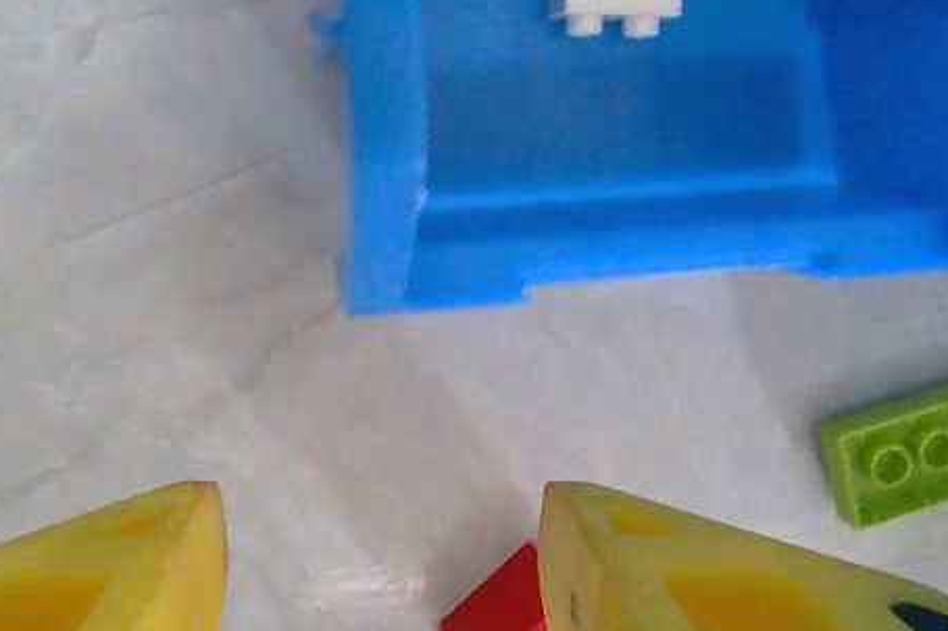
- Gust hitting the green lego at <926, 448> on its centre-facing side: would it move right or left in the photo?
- Right.
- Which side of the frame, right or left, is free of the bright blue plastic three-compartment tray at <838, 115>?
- Left.
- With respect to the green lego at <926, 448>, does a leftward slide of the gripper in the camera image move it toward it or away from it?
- Away from it.
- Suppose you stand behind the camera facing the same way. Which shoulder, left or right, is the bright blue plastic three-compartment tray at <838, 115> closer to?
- Right.
